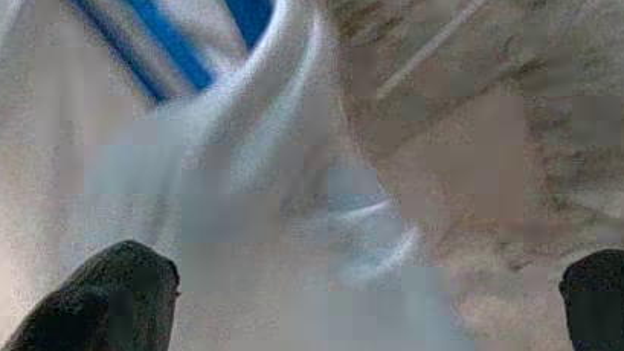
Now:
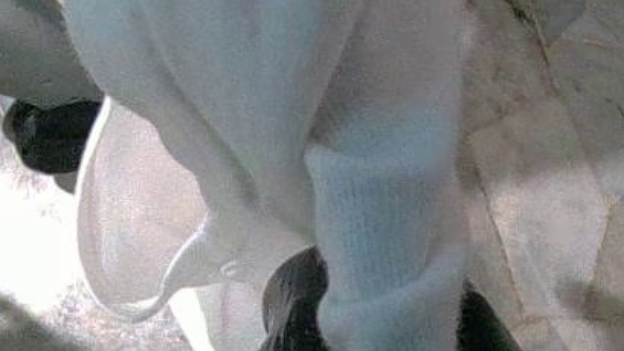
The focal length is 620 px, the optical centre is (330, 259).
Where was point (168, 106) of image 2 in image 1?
moved
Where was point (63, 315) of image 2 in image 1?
out of view
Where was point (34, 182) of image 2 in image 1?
out of view
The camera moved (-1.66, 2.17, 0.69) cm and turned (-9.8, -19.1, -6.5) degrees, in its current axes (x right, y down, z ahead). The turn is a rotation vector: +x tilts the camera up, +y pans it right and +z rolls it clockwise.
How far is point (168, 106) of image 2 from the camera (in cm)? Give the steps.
Match in image 1: it moved, so can't triangulate
Depth by eye ≈ 7.5 cm
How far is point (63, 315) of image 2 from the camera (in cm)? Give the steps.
Match in image 1: out of view, so can't triangulate
Depth by eye ≈ 76.4 cm
